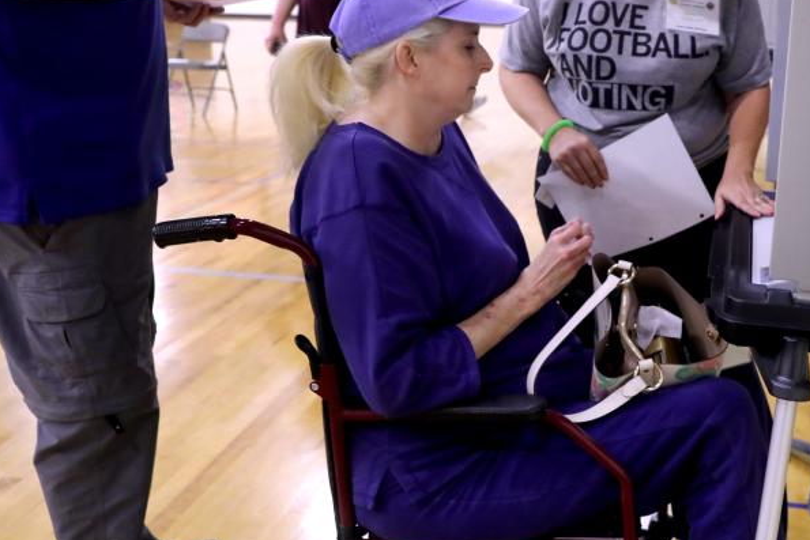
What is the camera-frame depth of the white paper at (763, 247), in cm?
125.0
